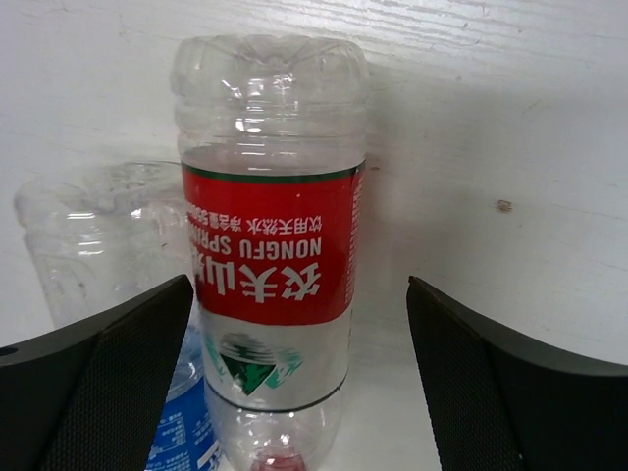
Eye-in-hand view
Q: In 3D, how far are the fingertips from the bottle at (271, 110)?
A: approx 6.9 cm
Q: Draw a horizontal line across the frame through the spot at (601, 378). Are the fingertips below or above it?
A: above
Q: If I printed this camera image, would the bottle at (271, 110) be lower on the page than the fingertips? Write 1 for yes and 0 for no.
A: 0
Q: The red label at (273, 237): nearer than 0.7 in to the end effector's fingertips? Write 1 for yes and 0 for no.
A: 0
